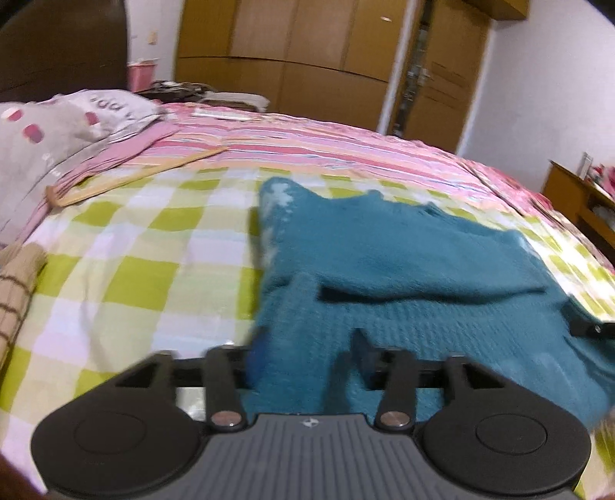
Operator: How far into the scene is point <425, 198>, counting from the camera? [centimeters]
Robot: approx. 48.9 centimeters
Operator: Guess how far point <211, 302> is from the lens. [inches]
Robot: approx. 7.9 inches
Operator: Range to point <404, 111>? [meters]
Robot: approx. 2.427 meters
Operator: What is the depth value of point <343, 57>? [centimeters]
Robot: approx. 169.2 centimeters
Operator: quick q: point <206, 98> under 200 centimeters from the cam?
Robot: yes
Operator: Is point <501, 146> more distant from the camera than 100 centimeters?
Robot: yes
